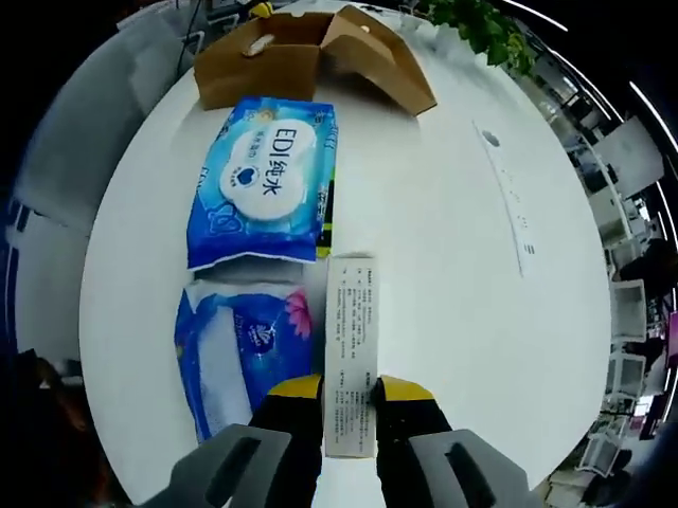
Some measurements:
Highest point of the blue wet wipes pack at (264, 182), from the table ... 1.6 inches
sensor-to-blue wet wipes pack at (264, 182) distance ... 6.0 inches
